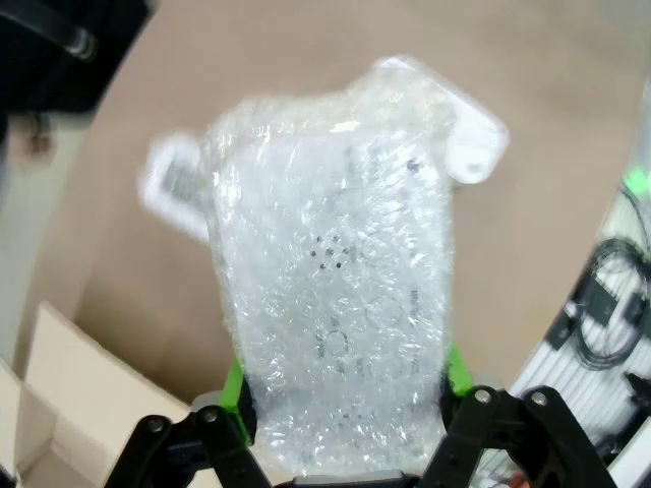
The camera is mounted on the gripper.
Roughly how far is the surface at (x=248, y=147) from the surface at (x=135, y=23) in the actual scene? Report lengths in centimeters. 56.7 centimeters
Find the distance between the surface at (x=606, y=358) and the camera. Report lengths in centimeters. 51.8 centimeters
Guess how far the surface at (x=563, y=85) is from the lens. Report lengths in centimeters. 34.7 centimeters
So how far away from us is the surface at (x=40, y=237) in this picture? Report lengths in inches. 48.0 inches
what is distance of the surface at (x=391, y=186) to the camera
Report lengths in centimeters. 9.8 centimeters
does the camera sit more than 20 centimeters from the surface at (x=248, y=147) no
